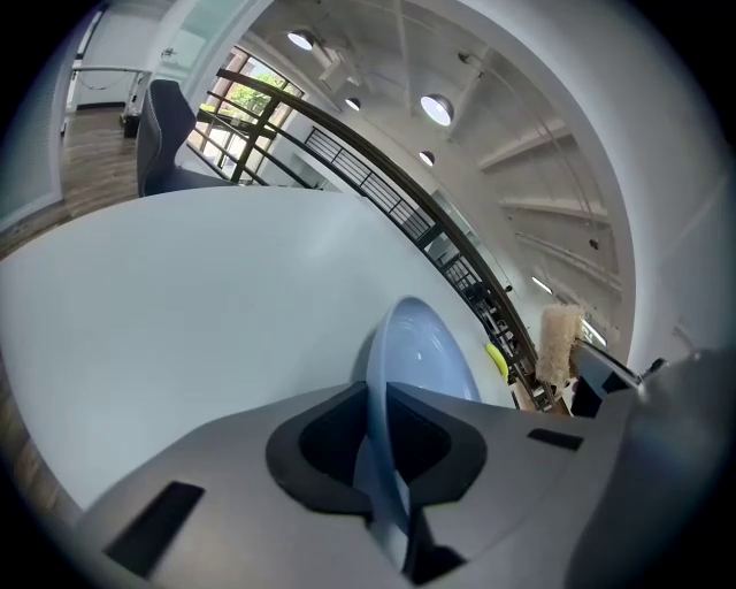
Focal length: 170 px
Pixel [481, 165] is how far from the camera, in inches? Its depth is about 162.0 inches.
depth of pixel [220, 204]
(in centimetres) About 14.9 centimetres from the camera.
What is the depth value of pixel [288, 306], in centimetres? 15.1 centimetres, roughly.
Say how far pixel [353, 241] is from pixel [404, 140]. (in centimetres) Approximately 680.8 centimetres.
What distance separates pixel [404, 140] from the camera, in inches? 181.6 inches.
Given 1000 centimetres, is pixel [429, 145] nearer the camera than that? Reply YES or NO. YES
